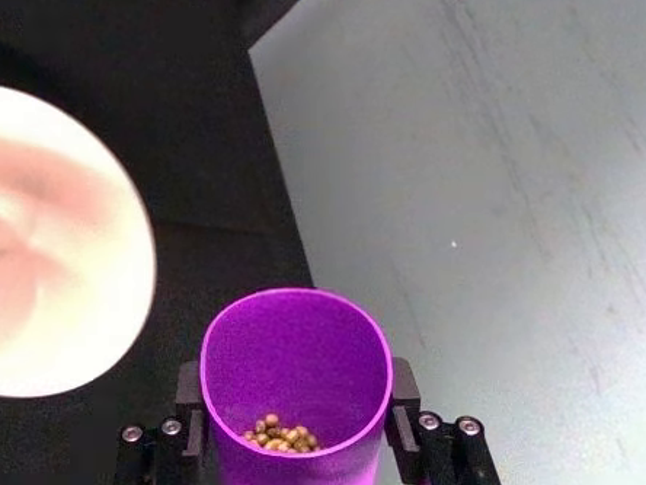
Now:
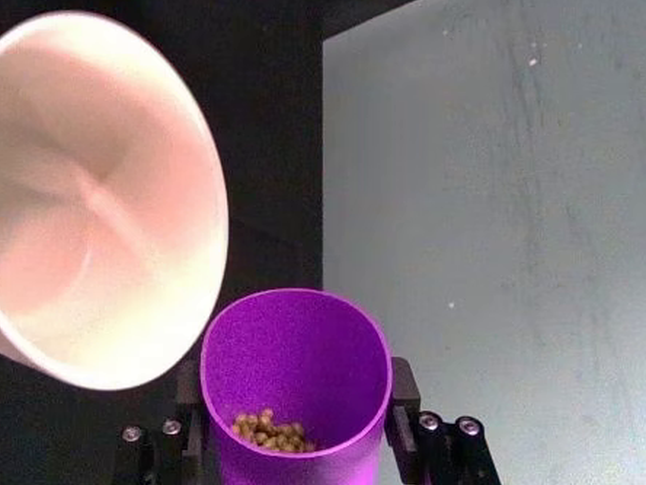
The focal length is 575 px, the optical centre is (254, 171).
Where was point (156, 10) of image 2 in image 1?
[57, 60]
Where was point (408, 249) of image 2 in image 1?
[399, 205]
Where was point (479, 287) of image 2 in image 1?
[474, 219]
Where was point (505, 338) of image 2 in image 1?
[512, 259]
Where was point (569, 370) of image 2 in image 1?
[579, 270]
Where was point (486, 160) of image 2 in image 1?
[445, 98]
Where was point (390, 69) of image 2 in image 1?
[333, 42]
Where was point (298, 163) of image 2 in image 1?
[248, 156]
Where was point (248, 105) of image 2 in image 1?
[178, 118]
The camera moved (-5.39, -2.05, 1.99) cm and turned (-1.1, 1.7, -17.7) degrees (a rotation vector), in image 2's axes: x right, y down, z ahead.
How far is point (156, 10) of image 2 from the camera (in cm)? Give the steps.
Match in image 1: (57, 60)
Lens distortion: small
With the camera's turn undone = (57, 60) rotated by (1.1, -1.7, 17.7) degrees = (83, -11)
Parallax in x = 83 - 156 = -73 px
Pixels from centre = 83 - 254 = -171 px
Depth = (focal length * move right - pixels from centre * move ahead) / parallax = (575 * (-5.39) - (-171) * 1.99) / (-73) = (-3099.25 - (-340.29)) / (-73) = -2758.96 / (-73) = 37.8 cm
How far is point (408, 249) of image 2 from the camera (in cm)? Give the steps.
Match in image 1: (399, 205)
Lens distortion: small
With the camera's turn undone = (399, 205) rotated by (1.1, -1.7, 17.7) degrees = (366, 233)
Parallax in x = 366 - 408 = -42 px
Pixels from centre = 366 - 254 = 112 px
Depth = (focal length * move right - pixels from centre * move ahead) / parallax = (575 * (-5.39) - 112 * 1.99) / (-42) = (-3099.25 - 222.88) / (-42) = -3322.13 / (-42) = 79.1 cm
